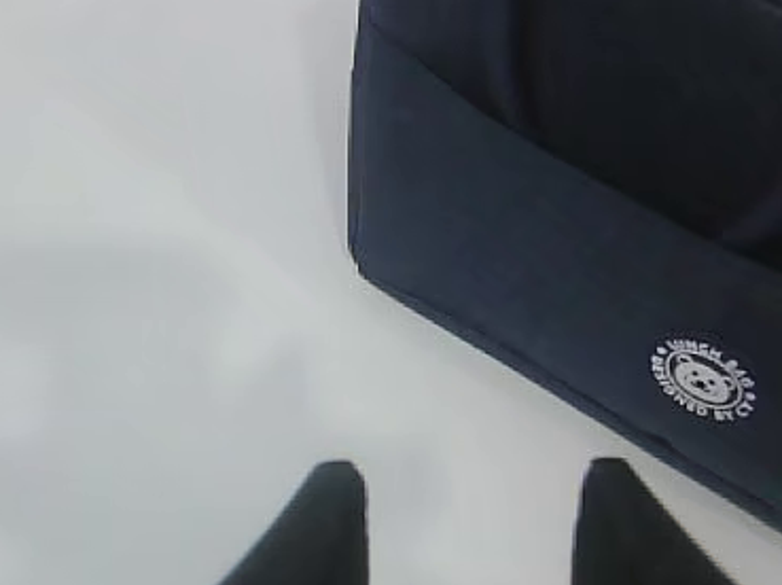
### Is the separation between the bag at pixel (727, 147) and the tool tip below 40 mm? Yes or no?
No

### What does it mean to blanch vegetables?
Boil briefly, then cool in ice water

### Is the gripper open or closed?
Open

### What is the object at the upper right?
A dark navy lunch bag

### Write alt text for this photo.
A dark navy lunch bag with a white bear logo sits on a white surface in front of two dark gripper fingers.

